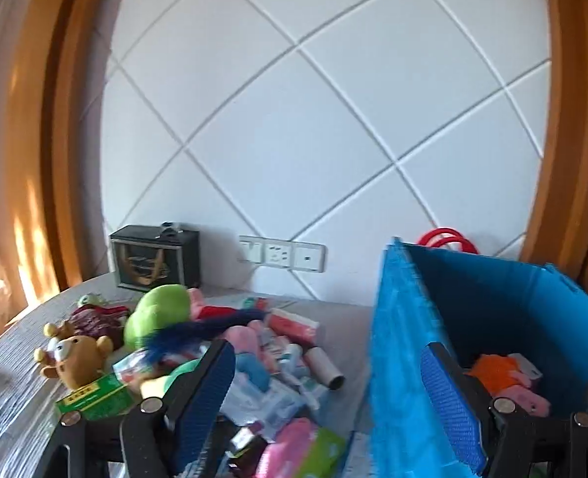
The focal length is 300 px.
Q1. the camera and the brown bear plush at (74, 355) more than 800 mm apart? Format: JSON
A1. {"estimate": false}

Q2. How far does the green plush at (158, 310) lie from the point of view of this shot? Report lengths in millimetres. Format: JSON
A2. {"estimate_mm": 499}

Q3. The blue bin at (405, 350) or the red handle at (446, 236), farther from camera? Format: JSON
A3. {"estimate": "red handle"}

